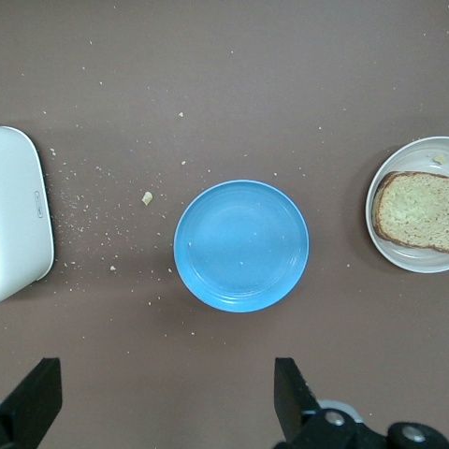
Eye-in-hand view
Q1. Could you tell me the width of the blue plate?
A1. About 19.6 cm

Q2. distance from camera to the blue plate?
A2. About 54.6 cm

